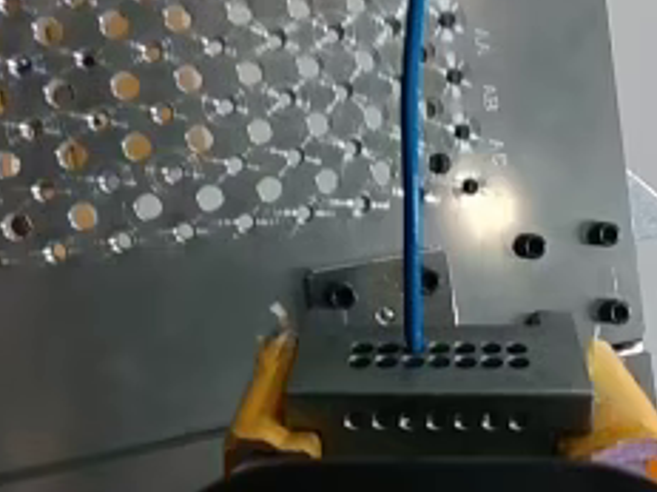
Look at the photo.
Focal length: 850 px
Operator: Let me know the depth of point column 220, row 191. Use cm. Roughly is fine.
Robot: That's 29 centimeters.
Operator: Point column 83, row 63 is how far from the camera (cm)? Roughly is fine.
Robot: Roughly 29 centimeters.
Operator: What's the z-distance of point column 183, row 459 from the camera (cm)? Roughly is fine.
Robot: About 30 centimeters from the camera.
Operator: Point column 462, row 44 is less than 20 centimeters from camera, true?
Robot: no
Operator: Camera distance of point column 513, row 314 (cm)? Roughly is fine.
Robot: 31 centimeters.
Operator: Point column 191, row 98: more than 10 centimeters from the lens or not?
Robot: yes
